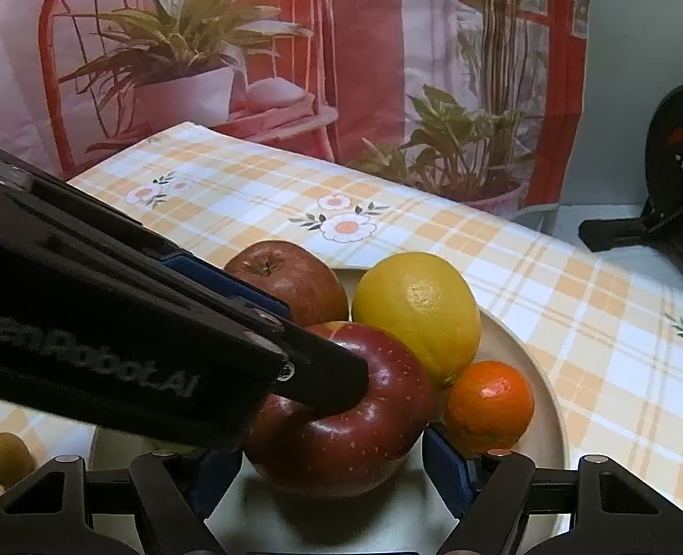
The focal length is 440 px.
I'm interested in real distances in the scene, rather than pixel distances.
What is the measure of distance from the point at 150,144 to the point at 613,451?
0.558 metres

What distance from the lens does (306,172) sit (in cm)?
39.9

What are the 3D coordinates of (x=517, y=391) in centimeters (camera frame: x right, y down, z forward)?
(6.7, 4.2, 15.6)

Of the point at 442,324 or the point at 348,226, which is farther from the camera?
the point at 348,226

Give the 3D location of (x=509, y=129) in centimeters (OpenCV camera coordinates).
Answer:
(30.6, -27.8, 74.7)

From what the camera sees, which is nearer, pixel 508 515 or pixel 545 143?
pixel 508 515

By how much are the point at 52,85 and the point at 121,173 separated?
22.2 centimetres

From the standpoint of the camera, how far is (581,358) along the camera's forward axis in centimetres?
21.5

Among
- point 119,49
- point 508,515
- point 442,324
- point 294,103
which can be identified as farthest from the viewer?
point 294,103

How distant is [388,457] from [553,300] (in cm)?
18.4

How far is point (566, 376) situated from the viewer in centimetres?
20.7

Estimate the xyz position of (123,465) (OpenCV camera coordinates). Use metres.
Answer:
(-0.095, 0.079, 0.164)

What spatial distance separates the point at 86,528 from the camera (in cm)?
5.5

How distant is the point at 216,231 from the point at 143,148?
256mm

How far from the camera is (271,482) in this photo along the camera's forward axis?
117mm

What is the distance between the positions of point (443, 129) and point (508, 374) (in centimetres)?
64.2

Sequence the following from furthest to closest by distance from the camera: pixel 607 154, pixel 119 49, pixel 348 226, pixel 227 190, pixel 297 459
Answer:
pixel 607 154
pixel 119 49
pixel 227 190
pixel 348 226
pixel 297 459

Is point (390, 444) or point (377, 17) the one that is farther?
point (377, 17)

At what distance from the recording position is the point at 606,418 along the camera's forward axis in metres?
0.183

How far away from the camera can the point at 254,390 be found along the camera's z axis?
6.6 cm

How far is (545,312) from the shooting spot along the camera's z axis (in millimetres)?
244

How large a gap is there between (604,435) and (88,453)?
255mm

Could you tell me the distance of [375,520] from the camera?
0.154 metres
